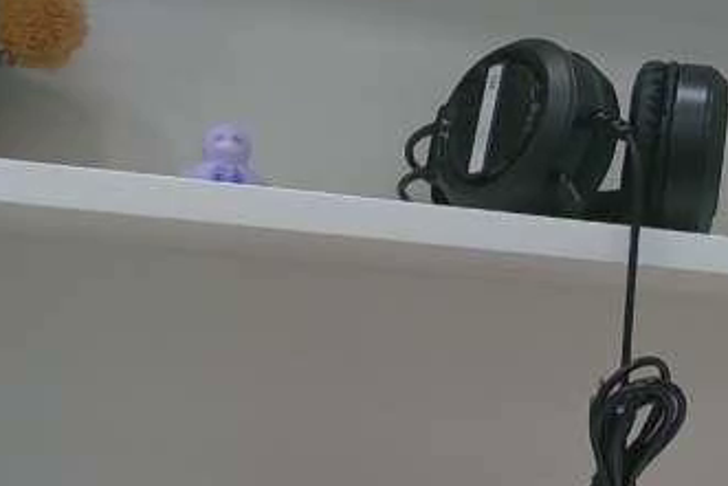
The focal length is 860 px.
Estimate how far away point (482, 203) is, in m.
0.438
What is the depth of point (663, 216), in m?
0.434
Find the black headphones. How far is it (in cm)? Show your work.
Location: (528, 128)
Opposite edges: (438, 115), (722, 148)
Size in the image = √((722 − 438)² + (148 − 115)²) = 286 px
True size ≈ 15.0 cm
Distance from the camera = focal length × true size ÷ size in the image = 860 × 15.0 ÷ 286 = 45.1 cm
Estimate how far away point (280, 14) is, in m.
0.607
